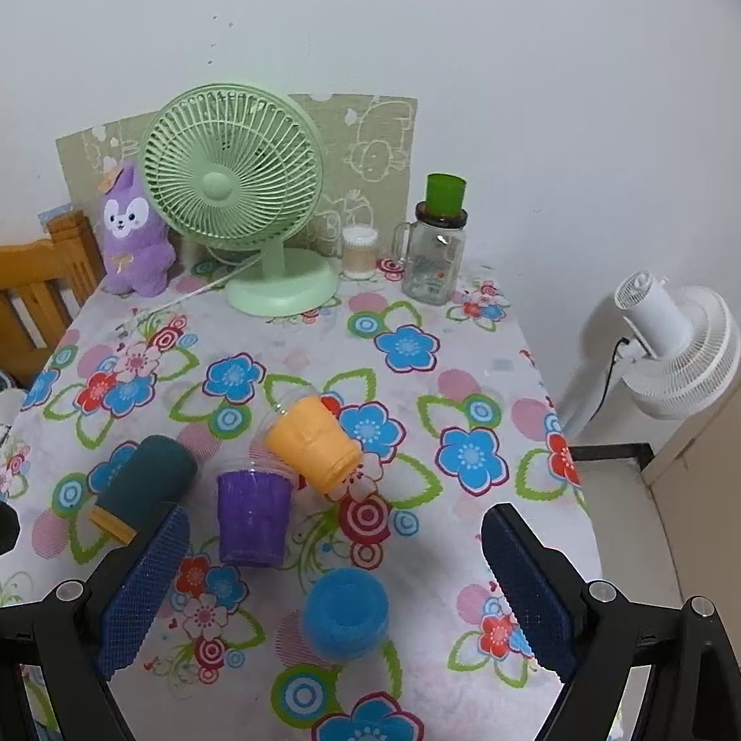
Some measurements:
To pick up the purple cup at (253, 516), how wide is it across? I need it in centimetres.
About 6.0 centimetres, judging by the image.
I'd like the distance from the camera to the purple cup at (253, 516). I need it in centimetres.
Somewhere near 30.0 centimetres.
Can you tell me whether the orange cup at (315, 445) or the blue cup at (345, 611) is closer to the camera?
The blue cup, I think.
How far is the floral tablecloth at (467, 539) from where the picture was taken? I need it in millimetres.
Depth: 344 millimetres.
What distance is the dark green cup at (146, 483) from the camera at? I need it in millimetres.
Looks like 325 millimetres.
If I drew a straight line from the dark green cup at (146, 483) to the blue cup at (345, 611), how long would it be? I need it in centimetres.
~20.7 centimetres
